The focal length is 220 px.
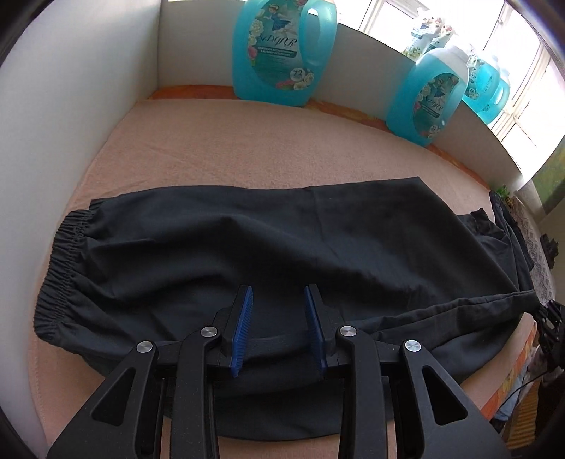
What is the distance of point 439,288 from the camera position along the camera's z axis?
174 mm

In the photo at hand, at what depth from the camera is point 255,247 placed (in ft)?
0.470

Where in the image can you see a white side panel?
(53, 124)

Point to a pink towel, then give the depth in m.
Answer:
(212,148), 0.216 m

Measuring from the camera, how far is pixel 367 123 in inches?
14.85

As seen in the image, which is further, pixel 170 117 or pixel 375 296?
pixel 170 117

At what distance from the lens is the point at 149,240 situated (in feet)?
0.409

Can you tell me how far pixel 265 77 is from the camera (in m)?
0.273

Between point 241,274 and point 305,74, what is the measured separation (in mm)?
320

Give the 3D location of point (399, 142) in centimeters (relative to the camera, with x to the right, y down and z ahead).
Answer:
(24.3, -18.5, 36.6)

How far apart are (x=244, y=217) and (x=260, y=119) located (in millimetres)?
190

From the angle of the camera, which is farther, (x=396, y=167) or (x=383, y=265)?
(x=396, y=167)

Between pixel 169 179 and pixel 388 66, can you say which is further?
pixel 388 66

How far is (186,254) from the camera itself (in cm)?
13.4

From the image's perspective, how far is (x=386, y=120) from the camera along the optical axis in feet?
1.309

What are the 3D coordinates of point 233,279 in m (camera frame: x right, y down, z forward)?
(-0.030, 0.030, 0.138)

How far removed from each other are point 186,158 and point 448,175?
511mm

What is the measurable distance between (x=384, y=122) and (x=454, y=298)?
41.0 centimetres

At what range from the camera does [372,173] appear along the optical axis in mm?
266
